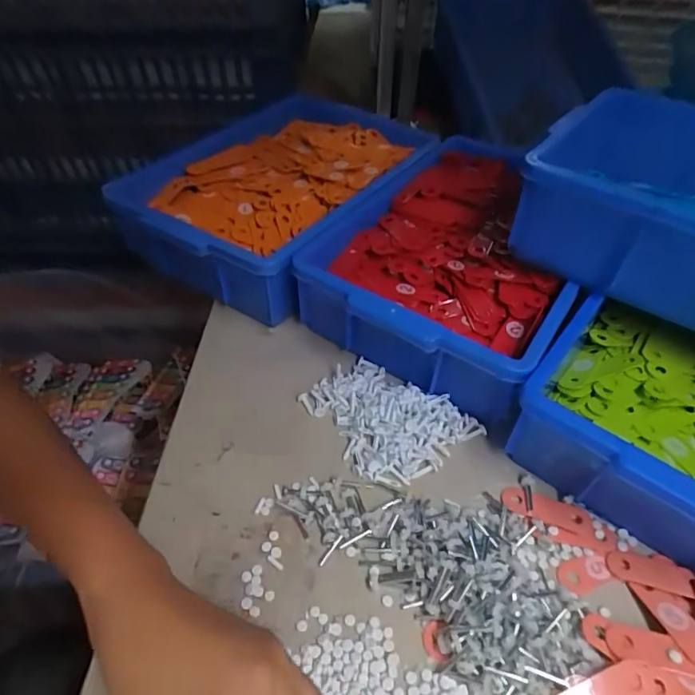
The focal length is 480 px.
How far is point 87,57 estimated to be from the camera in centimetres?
77.8

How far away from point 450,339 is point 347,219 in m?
0.195

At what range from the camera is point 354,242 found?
0.513m

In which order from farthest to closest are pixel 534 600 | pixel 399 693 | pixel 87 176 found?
pixel 87 176 > pixel 534 600 > pixel 399 693

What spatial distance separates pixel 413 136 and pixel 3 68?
0.731 m

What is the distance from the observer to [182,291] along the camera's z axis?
94.3cm

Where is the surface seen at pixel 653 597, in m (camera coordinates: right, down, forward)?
(0.220, 0.180, 0.344)

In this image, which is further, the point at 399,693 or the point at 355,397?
the point at 355,397

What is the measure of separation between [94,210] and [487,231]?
906 millimetres

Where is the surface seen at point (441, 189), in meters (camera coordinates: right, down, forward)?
(0.110, -0.185, 0.562)

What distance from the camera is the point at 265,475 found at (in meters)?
0.412

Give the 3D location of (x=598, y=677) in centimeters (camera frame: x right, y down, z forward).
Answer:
(15.8, 20.8, 30.2)

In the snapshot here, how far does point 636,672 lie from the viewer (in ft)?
1.000

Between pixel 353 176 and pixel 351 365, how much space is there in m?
0.230

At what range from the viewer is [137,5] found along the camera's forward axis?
28.60 inches

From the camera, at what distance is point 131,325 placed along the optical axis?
1026 millimetres

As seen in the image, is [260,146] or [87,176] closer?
[260,146]

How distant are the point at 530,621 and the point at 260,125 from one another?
25.73 inches

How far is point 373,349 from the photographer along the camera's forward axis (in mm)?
473

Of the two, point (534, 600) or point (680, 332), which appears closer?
point (534, 600)

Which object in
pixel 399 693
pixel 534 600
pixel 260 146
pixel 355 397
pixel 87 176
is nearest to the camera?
pixel 399 693

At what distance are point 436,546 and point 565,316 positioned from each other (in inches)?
8.67

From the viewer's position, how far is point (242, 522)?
0.382 metres
